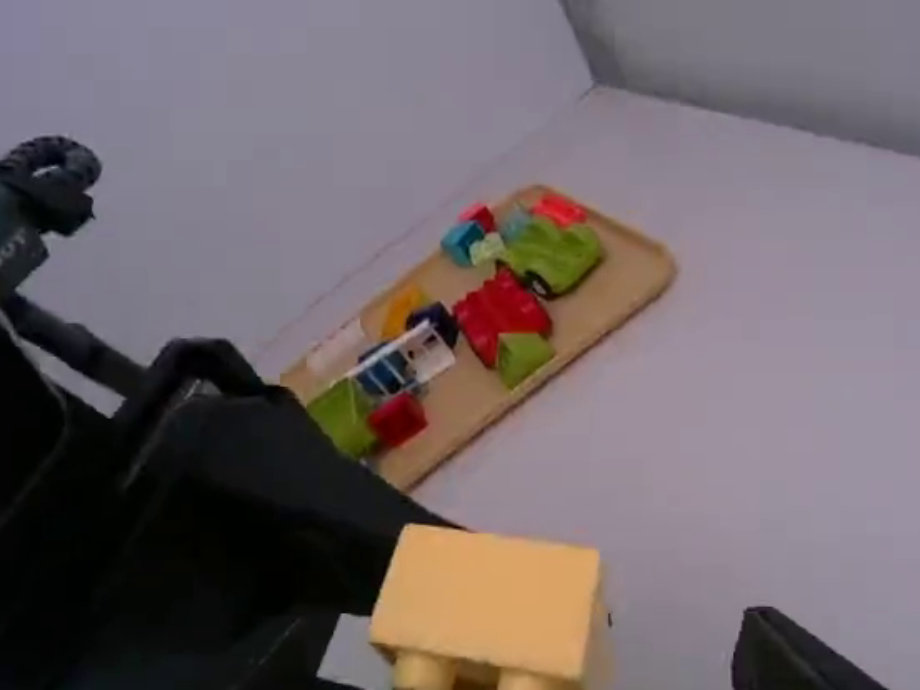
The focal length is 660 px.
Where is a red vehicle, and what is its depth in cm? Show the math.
Pixel: (499, 307)
Endpoints: (469, 341), (533, 296)
Size in the image = √((533 - 469)² + (341 - 296)²) = 78 px
Real size ≈ 5.9 cm
Distance from the camera = focal length · real size / size in the image = 660 · 5.9 / 78 = 49.9 cm
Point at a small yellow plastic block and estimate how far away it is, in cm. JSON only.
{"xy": [492, 620], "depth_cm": 9.2}
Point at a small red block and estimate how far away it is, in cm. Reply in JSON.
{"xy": [480, 215], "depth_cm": 62.6}
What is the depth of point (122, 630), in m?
0.10
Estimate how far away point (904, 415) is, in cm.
31.4
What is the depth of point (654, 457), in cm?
37.4
